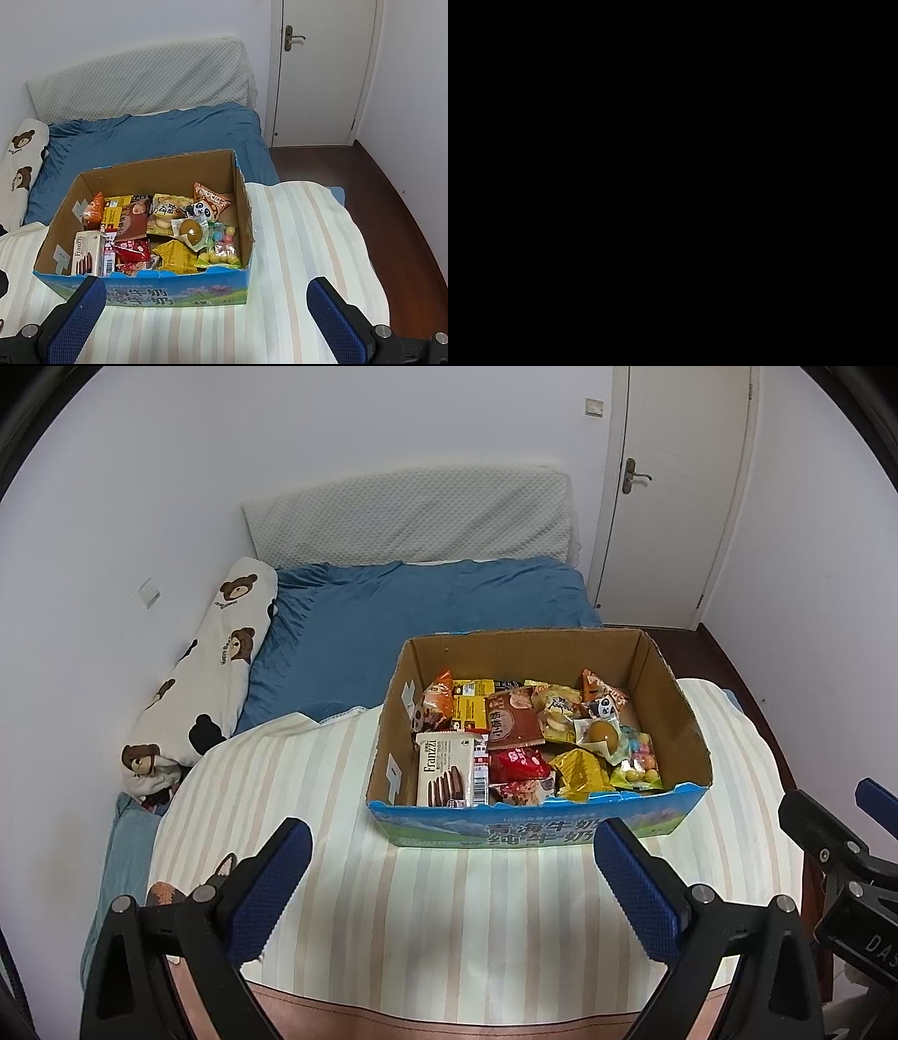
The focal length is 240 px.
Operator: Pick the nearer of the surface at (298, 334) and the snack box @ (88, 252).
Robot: the surface at (298, 334)
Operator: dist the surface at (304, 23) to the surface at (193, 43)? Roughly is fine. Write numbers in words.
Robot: seventy-four centimetres
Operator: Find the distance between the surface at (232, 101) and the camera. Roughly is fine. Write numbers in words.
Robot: one hundred fifty-six centimetres
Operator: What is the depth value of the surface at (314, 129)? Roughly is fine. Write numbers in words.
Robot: one hundred ninety centimetres
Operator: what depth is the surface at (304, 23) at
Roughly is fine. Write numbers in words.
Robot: one hundred thirty centimetres
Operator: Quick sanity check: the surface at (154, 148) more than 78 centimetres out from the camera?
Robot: yes
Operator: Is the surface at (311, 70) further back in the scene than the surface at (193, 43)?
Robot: yes
